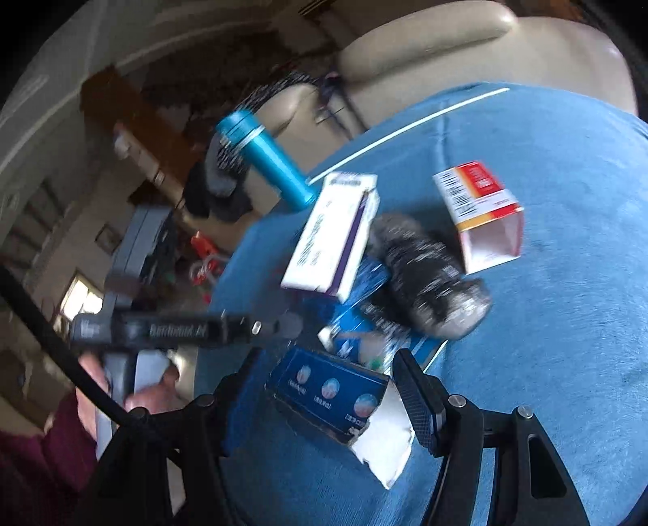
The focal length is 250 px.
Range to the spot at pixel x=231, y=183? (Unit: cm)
It's roughly 105.6 centimeters from the lens.
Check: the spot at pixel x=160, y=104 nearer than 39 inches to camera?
No
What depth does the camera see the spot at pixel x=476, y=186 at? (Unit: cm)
About 15.8 centimeters.
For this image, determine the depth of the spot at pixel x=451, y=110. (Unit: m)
Around 0.376 meters.
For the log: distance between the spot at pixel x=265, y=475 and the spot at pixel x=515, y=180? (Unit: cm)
roughly 37.0 centimeters
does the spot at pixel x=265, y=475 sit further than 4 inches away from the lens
Yes
